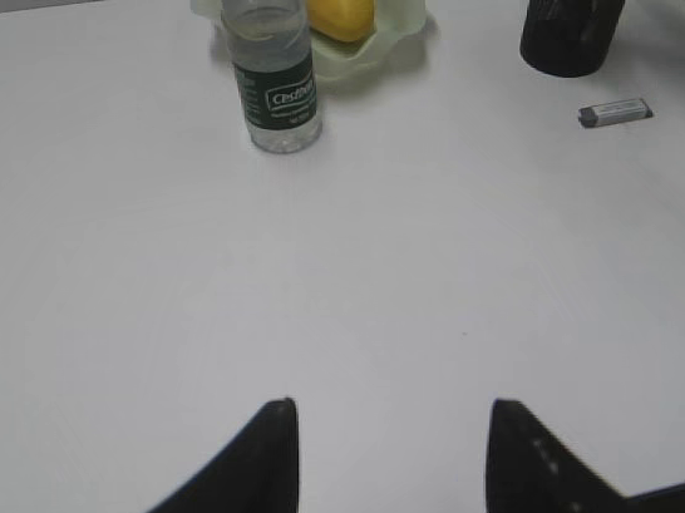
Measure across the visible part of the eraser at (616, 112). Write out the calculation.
Physical size ≈ 6.0 cm
Opposite edges: (578, 119), (649, 107)
Size in the image = sqrt((649 - 578)^2 + (119 - 107)^2) = 72 px
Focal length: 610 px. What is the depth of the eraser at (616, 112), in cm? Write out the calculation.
Depth = focal length * physical size / size in the image = 610 * 6.0 / 72 = 50.8 cm
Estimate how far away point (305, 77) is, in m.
0.451
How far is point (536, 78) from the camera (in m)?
0.549
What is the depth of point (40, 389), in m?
0.371
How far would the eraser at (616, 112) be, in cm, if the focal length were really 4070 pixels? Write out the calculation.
Depth = focal length * physical size / size in the image = 4070 * 6.0 / 72 = 339.2 cm
